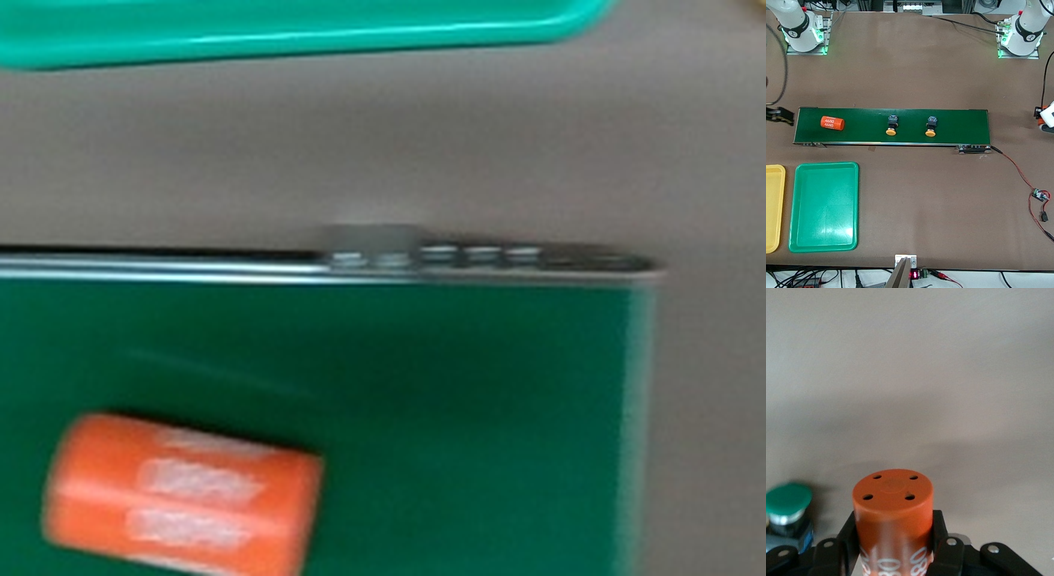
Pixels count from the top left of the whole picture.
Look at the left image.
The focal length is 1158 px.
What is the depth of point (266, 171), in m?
0.456
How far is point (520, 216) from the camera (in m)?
0.452
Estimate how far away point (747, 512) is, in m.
0.472
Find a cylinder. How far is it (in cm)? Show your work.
Pixel: (185, 500)
Endpoints: (51, 473), (312, 525)
Span in the image = sqrt((312 - 51)^2 + (525 - 473)^2) = 266 px
Physical span: about 9.0 cm
Distance from the camera = focal length * physical span / span in the image = 1158 * 9.0 / 266 = 39.2 cm
